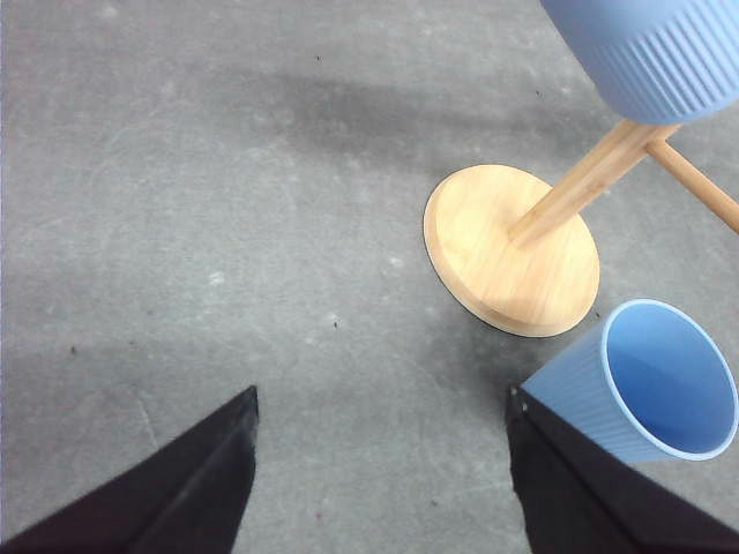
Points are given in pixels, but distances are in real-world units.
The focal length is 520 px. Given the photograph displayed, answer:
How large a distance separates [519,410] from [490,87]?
45.9cm

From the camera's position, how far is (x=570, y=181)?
1.152ft

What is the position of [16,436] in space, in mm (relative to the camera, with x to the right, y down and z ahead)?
(-179, 79, 256)

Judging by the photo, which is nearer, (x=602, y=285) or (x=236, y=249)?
(x=236, y=249)

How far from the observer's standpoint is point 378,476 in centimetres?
30.6

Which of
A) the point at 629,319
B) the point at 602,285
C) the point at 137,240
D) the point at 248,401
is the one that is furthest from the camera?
the point at 602,285

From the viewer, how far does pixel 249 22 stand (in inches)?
17.42

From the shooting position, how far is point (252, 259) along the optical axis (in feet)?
1.126

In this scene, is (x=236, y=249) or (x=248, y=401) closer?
(x=248, y=401)

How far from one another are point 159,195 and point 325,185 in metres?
0.114

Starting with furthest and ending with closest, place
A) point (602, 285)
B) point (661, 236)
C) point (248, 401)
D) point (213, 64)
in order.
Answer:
point (661, 236)
point (602, 285)
point (213, 64)
point (248, 401)

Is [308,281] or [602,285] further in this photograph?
[602,285]

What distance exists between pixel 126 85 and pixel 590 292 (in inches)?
14.89

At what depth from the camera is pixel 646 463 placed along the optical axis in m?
0.372

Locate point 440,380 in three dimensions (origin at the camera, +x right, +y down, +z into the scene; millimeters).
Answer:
(37, 69, 348)

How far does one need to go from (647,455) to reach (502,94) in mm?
368

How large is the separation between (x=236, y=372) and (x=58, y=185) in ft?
0.524

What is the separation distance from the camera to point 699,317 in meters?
0.460

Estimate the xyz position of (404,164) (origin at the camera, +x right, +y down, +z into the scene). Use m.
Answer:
(0.017, -0.091, 0.427)

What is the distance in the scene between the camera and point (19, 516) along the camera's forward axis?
24.2 centimetres

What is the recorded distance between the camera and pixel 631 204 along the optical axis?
0.502 m

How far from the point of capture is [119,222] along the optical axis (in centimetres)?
32.5

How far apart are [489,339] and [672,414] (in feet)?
0.396
